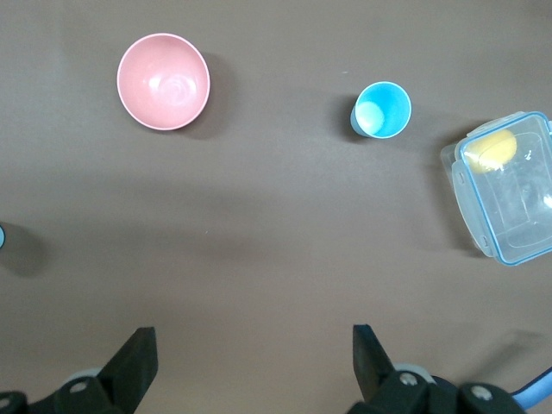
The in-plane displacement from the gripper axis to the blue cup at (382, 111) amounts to 0.178 meters right and 0.168 meters up.
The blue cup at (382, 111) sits 0.449 meters from the gripper's fingertips.
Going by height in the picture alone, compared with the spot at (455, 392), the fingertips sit higher.
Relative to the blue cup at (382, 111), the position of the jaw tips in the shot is lower.
